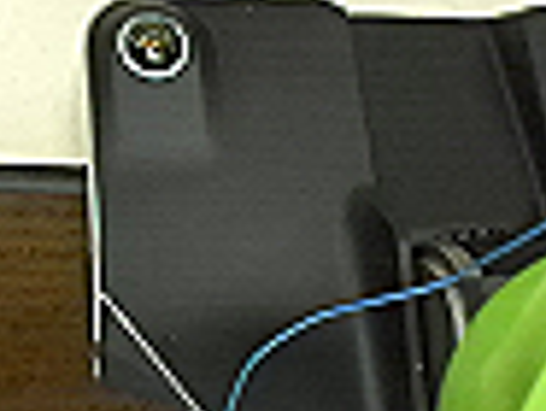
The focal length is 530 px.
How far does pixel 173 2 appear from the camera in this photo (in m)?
0.463

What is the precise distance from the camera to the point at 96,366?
412mm

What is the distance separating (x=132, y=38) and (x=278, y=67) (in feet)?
0.389

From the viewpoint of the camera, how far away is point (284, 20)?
47.8 centimetres

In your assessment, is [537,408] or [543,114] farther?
[543,114]

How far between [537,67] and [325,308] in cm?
33.2

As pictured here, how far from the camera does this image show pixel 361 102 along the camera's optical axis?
468 mm

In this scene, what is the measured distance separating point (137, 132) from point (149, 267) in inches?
4.22

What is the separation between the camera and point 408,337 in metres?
0.374

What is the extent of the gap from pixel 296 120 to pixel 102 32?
0.542 feet

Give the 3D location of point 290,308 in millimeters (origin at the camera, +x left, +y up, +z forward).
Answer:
(-14, -79, 407)

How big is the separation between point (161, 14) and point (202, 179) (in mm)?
138

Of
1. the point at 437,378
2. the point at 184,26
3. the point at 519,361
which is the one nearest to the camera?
the point at 519,361

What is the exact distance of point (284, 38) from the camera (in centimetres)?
47.4

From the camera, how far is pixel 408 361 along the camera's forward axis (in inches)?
14.69

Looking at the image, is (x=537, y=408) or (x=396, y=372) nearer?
(x=537, y=408)

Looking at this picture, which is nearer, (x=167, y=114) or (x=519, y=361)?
(x=519, y=361)

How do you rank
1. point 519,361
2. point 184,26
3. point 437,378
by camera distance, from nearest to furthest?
point 519,361 < point 437,378 < point 184,26

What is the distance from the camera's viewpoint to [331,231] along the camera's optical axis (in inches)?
16.94

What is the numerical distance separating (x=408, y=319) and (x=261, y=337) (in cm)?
11.0

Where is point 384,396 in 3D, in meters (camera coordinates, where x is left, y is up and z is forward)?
(-0.084, -0.143, 0.387)

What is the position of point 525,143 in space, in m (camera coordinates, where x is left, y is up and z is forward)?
(-0.257, 0.063, 0.518)

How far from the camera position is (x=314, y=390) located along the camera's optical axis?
390mm
